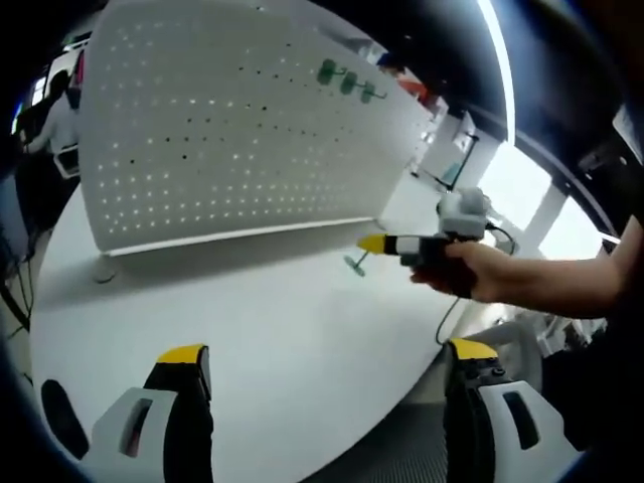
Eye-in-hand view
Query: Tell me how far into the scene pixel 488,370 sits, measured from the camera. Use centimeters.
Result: 6
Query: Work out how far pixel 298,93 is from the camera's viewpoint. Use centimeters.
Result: 26
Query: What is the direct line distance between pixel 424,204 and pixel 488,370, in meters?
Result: 1.17
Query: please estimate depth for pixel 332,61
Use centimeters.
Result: 24
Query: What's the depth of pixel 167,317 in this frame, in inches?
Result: 8
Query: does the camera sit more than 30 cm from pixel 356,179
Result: Yes.
